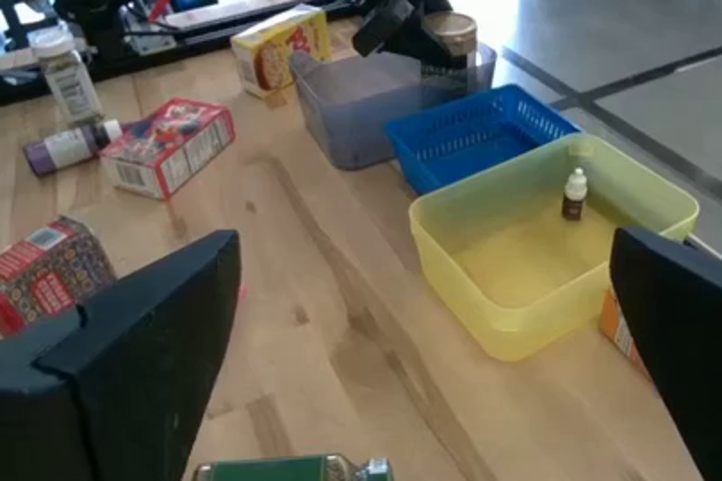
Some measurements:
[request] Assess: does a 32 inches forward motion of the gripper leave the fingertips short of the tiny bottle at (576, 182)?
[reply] No
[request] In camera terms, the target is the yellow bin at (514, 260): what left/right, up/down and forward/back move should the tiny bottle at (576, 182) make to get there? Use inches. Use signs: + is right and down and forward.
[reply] [-2.2, 2.5, -0.5]
